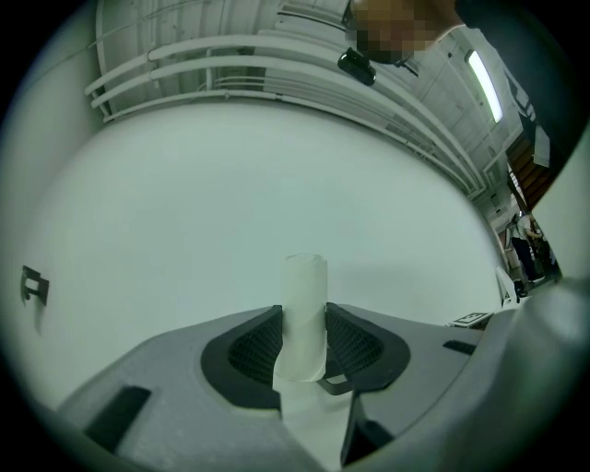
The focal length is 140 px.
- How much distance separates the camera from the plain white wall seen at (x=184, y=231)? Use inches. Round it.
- About 11 in from the camera.
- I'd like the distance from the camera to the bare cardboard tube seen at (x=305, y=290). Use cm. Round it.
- The depth is 11 cm.
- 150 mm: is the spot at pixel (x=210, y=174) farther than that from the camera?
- yes
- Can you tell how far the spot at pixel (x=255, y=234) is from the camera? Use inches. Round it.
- Close to 13 in.
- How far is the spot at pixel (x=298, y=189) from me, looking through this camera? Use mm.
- It's about 433 mm away.
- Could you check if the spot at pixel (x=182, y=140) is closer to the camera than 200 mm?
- no
